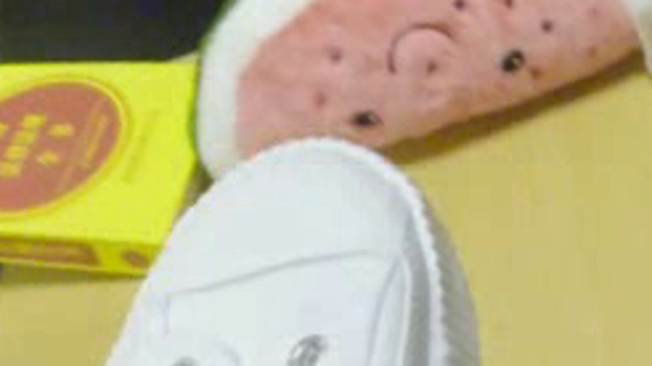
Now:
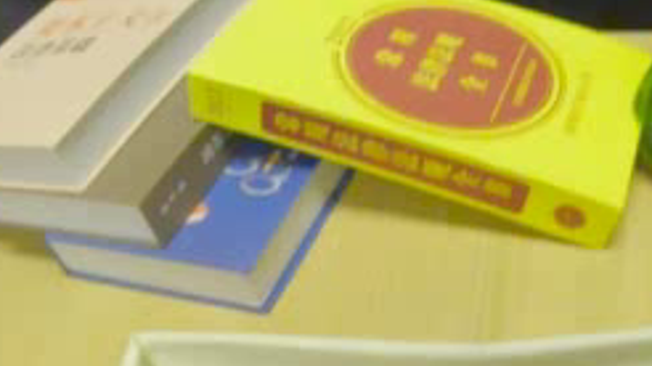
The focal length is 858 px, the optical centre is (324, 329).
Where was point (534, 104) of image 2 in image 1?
[99, 161]
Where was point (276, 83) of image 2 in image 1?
out of view
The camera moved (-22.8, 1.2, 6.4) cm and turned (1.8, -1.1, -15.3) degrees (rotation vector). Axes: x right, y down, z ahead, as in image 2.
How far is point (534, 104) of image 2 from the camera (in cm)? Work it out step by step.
Match in image 1: (99, 161)
Lens distortion: too large to triangulate
Depth by eye: about 47.7 cm
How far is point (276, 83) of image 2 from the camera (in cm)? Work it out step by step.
Match in image 1: out of view, so can't triangulate
Depth by eye: about 48.3 cm
